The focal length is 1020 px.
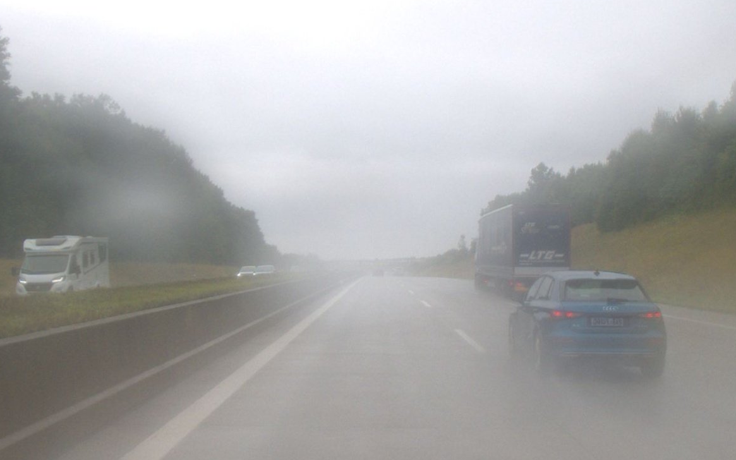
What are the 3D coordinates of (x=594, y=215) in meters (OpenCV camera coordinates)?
(9.63, -0.57, 43.14)

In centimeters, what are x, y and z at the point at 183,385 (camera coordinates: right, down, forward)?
(-224, 180, 1241)

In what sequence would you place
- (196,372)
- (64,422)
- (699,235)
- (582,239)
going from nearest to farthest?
(64,422), (699,235), (196,372), (582,239)

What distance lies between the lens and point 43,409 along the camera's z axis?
7.75 meters

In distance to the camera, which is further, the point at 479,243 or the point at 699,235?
the point at 479,243

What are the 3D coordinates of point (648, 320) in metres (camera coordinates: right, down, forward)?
(3.31, 1.02, 11.93)

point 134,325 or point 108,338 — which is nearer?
point 108,338

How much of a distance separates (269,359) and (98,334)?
6.46 metres

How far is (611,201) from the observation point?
42986 millimetres

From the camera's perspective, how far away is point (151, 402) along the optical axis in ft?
35.8

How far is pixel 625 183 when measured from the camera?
4287 cm

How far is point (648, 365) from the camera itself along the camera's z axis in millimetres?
11882

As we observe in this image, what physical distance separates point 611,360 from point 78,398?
6206 mm

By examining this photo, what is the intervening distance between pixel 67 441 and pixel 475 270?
3606cm

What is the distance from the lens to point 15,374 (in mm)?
7334

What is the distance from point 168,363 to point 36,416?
15.0 ft

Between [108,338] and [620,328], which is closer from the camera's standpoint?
[108,338]

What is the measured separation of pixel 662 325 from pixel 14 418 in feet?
25.0

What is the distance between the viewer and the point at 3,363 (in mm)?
7071

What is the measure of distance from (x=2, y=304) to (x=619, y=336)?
8314mm

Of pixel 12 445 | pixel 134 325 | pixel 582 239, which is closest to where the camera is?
pixel 12 445

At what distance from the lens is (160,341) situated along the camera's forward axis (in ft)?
38.4

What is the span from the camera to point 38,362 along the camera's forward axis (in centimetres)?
810
